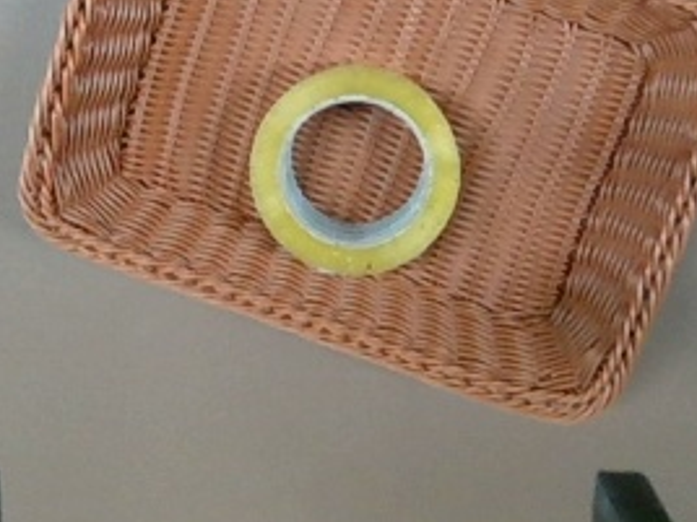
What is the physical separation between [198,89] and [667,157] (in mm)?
266

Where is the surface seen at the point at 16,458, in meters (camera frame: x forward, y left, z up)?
(0.643, 0.205, -0.121)

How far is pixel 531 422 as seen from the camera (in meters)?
0.628

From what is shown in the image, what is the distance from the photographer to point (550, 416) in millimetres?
561

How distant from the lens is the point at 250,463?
2.100 feet

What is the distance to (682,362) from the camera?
61.6cm

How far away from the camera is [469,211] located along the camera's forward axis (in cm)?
59.5

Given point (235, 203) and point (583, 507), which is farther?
point (583, 507)

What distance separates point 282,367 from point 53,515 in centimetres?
17.4

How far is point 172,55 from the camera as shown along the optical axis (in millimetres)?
576

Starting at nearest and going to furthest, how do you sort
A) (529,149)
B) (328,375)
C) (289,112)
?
(289,112)
(529,149)
(328,375)

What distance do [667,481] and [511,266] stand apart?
16.9cm

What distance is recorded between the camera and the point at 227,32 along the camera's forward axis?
1.876 ft

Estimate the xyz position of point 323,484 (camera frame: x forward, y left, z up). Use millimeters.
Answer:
(642, 15, -137)

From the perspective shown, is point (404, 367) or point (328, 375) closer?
point (404, 367)

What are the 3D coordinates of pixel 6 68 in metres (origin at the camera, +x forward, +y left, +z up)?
(0.585, 0.201, 0.113)

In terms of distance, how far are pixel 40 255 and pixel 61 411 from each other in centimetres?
9.9

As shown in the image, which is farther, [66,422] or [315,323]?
[66,422]

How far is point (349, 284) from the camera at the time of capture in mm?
595

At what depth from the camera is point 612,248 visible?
1.869ft

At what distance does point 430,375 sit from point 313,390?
0.093m

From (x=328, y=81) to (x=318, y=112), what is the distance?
0.148ft

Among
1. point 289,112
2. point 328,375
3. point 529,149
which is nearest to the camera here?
point 289,112
